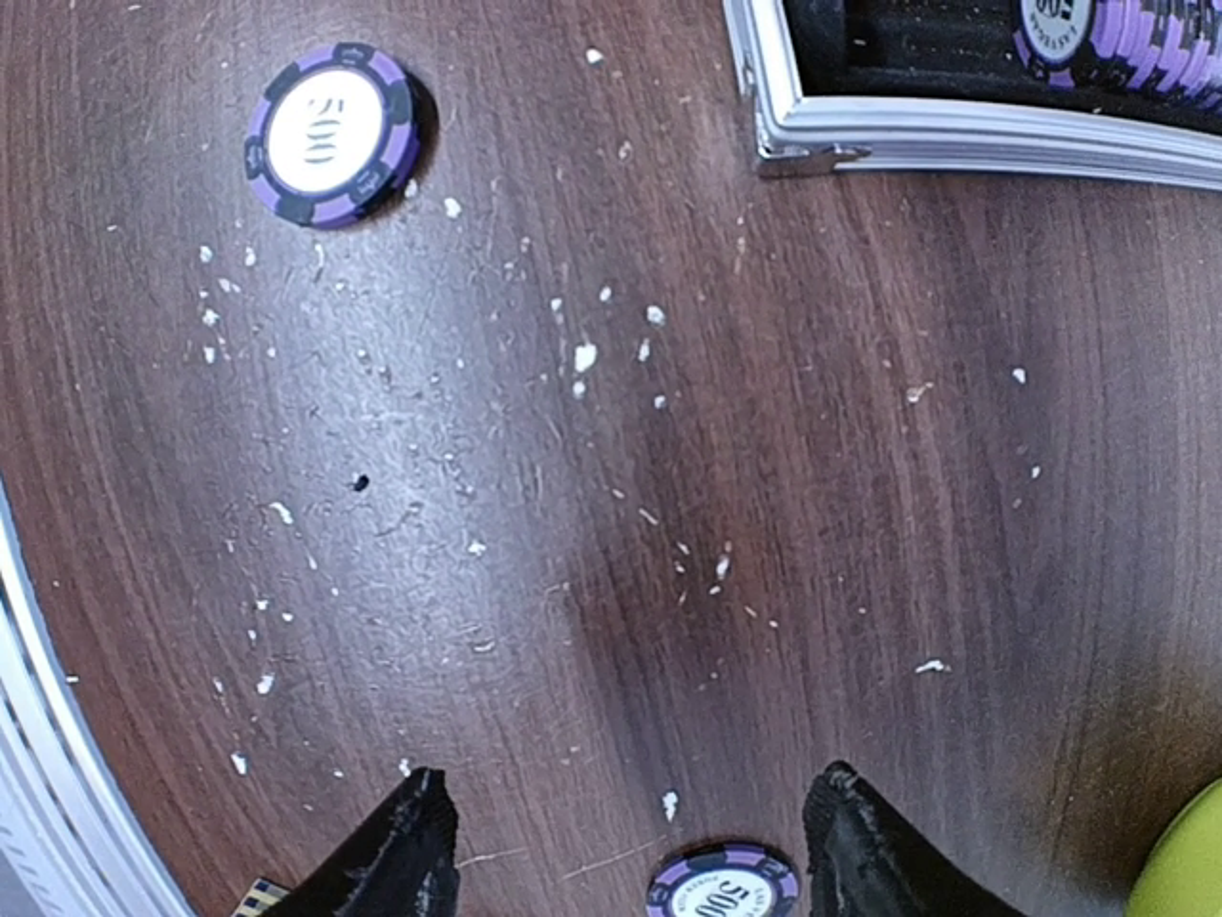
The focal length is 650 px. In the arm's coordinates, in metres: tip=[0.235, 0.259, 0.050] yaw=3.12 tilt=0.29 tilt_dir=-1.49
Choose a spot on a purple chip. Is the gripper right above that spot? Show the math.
Purple chip: pixel (333, 144)
Going straight down, the gripper lands at: (635, 685)
Offset right in the picture: about -0.058 m
Offset up in the picture: about 0.115 m
Picture right, in the arm's axes = (cos(yaw), sin(yaw)) = (cos(3.12), sin(3.12)) = (-1.000, 0.022)
Picture up, in the arm's axes = (-sin(yaw), cos(yaw)) = (-0.022, -1.000)
Move = offset right * picture right + offset up * picture up = -0.058 * (-1.000, 0.022) + 0.115 * (-0.022, -1.000) = (0.055, -0.116) m
Target = tip + move = (0.235, 0.259) + (0.055, -0.116) = (0.290, 0.143) m
Length of the move = sqrt(0.055^2 + (-0.116)^2) = 0.128 m
Lined up (within 0.02 m)? 0.128 >= 0.02, so no
